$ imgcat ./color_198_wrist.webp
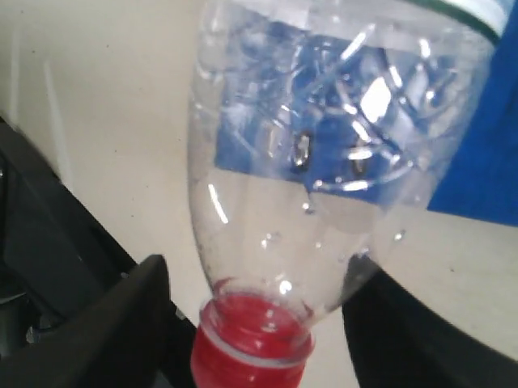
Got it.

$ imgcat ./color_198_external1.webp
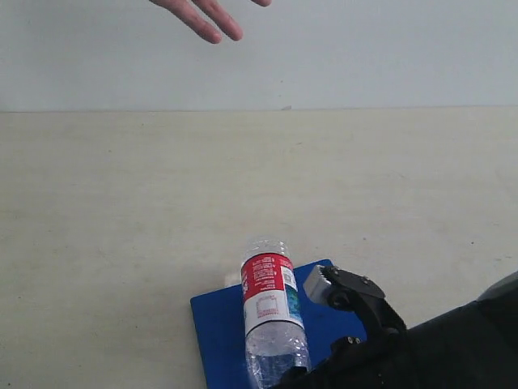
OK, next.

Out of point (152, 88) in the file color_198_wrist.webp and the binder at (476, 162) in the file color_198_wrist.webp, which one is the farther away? Point (152, 88) in the file color_198_wrist.webp
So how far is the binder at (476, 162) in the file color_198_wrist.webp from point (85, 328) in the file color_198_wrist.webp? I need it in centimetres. About 9.7 cm
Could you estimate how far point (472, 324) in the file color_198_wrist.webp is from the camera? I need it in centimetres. About 13.2 cm
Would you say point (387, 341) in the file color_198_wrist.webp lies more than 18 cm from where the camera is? Nope
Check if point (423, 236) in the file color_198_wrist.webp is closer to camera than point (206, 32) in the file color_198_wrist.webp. Yep
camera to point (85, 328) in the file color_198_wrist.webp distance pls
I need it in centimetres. About 7.7 cm
